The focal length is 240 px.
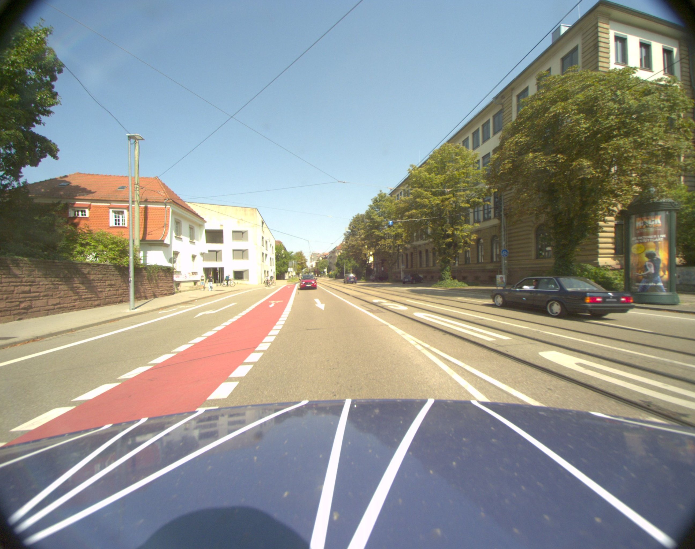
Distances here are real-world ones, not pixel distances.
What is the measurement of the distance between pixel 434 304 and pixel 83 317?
16197mm

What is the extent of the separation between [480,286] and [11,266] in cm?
2956

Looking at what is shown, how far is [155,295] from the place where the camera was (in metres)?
17.9

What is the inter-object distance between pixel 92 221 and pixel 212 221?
915 inches

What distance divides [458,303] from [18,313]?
1848cm

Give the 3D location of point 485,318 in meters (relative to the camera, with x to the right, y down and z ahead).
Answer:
(4.83, 1.44, 8.60)

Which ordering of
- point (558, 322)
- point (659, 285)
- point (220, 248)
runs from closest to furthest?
point (558, 322), point (659, 285), point (220, 248)

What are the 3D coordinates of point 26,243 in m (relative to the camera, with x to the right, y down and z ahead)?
(-14.86, -1.57, 11.24)

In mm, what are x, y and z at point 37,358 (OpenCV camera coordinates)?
(-7375, 1925, 5772)

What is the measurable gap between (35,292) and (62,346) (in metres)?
5.66

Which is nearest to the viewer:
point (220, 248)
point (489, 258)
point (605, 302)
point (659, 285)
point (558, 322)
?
point (605, 302)

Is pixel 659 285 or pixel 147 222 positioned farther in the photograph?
pixel 147 222

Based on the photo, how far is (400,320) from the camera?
861cm

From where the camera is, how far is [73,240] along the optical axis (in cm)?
1368

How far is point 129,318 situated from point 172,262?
38.4 ft

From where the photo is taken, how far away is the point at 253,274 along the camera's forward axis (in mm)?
43411

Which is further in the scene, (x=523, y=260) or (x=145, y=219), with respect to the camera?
(x=523, y=260)

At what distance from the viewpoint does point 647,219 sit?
34.6 ft

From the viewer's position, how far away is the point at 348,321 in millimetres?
8719

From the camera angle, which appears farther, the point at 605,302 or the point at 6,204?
the point at 6,204

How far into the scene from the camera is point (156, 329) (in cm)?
855

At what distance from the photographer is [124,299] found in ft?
48.4

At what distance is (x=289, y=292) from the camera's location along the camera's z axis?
22.7 meters
